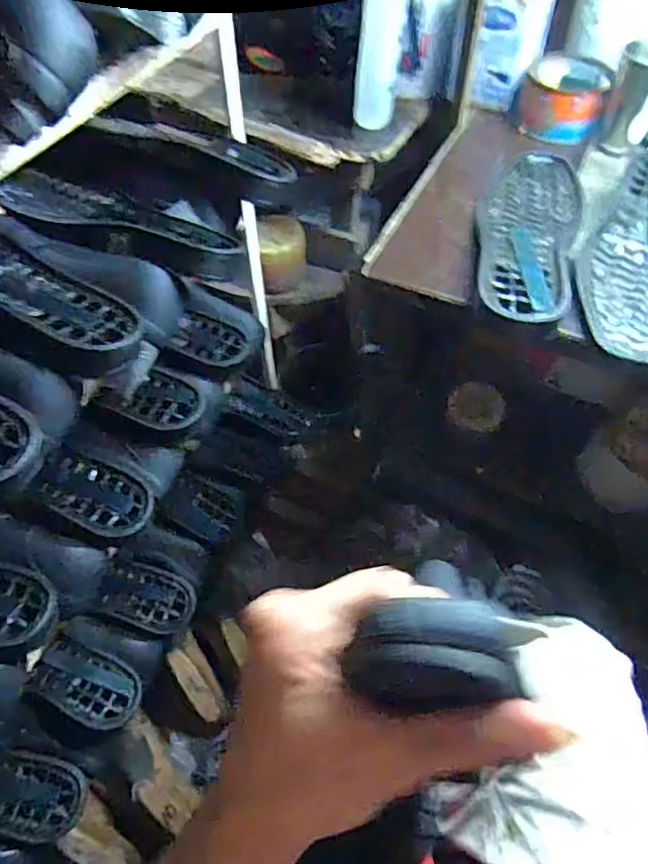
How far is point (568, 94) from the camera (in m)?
0.663
